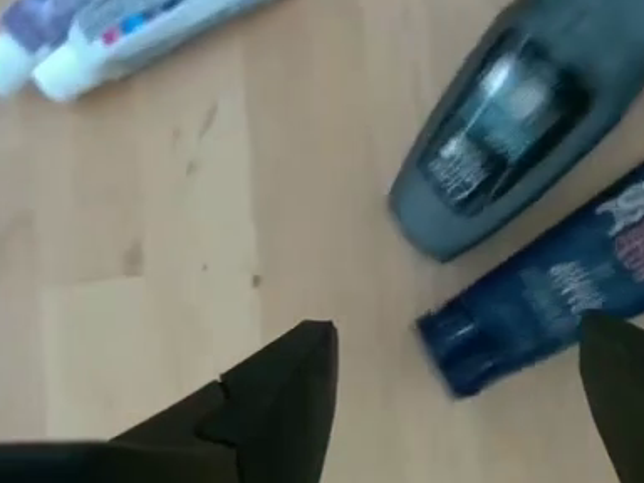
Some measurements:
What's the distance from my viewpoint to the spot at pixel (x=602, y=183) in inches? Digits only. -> 6.9
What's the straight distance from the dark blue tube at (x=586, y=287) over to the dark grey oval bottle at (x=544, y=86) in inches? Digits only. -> 2.5
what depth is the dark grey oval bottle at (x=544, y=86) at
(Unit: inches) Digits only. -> 5.7
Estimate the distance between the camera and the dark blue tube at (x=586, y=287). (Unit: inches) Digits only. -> 6.4
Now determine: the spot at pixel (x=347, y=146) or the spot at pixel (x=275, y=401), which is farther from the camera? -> spot at pixel (x=347, y=146)
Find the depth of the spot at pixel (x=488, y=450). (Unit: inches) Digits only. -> 7.4
